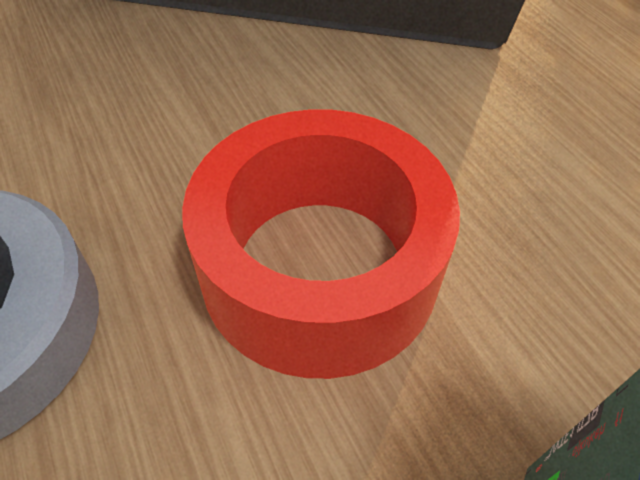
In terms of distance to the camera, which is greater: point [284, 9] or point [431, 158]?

Point [284, 9].

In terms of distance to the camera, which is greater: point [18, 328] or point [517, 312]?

Point [517, 312].

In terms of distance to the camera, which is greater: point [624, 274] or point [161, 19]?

Point [161, 19].

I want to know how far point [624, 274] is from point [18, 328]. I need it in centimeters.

25.8 cm.

